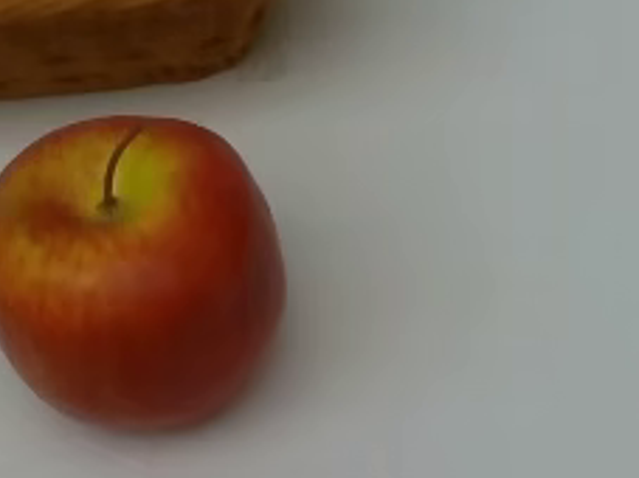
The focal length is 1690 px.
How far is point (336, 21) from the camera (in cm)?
56.6
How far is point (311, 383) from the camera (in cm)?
46.3
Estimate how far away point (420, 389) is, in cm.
45.7
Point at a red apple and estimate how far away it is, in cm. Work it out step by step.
Pixel: (128, 257)
Edge pixels: (129, 119), (129, 425)
Size in pixels = 425 - 119 = 306 px
True size ~ 7.8 cm
Depth = focal length * true size / size in pixels = 1690 * 7.8 / 306 = 43.1 cm
